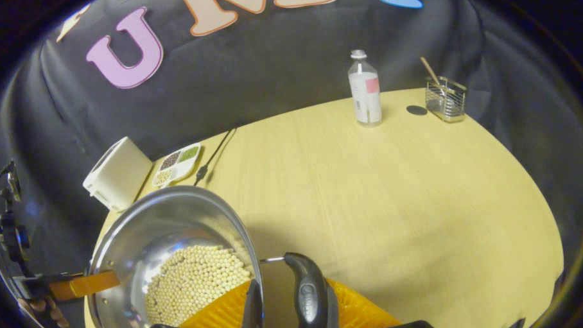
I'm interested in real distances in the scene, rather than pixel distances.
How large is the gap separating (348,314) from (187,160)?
56.8cm

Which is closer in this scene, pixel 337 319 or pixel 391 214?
pixel 337 319

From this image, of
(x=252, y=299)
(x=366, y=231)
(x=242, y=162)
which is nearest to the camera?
(x=252, y=299)

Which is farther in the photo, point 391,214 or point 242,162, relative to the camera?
point 242,162

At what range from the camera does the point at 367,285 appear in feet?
0.651

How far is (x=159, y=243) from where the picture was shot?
0.206 metres

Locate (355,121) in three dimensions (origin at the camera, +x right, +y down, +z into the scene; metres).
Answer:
(0.152, -0.119, 0.469)

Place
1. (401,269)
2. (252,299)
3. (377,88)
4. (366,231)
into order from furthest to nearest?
(377,88)
(366,231)
(401,269)
(252,299)

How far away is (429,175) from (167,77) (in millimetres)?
685

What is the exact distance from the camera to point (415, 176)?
30.2 cm

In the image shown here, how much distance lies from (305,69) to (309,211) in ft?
1.382

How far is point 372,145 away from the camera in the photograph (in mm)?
391

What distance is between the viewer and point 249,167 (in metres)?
0.450

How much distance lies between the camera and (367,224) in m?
0.266

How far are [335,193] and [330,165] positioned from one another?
0.075 metres

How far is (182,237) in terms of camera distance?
211 mm

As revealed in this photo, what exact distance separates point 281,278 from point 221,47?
57.3 cm

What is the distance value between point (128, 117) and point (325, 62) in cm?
62.8

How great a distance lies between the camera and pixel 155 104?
508 millimetres

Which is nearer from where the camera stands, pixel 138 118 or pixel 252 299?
pixel 252 299

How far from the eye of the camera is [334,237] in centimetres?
26.6

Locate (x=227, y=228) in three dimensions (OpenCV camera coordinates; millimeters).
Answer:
(-61, 68, 178)

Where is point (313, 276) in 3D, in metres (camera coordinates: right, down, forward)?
(0.014, 0.078, 0.108)
